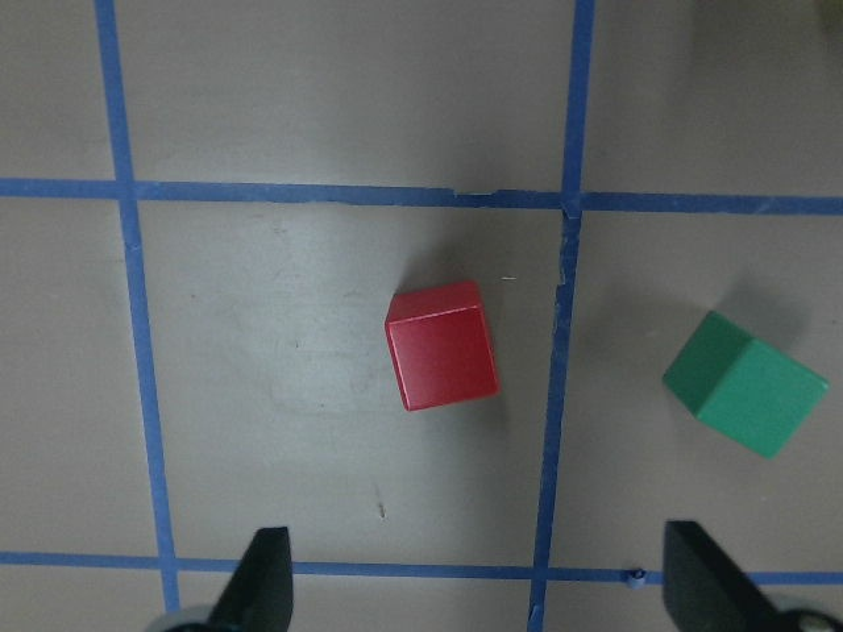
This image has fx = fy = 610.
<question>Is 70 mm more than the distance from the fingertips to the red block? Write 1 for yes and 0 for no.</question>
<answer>0</answer>
